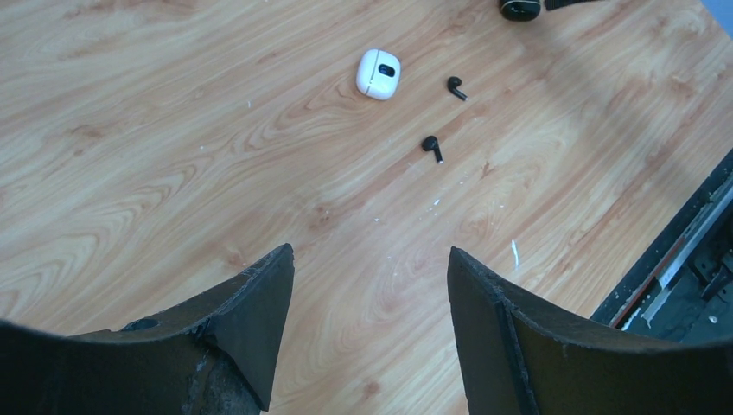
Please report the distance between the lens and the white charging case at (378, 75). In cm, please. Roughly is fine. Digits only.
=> 39
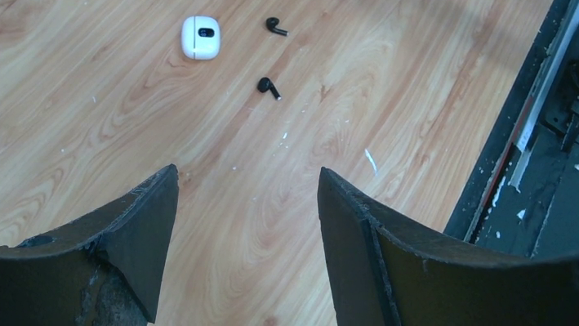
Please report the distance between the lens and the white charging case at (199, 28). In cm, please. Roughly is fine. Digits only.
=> 41
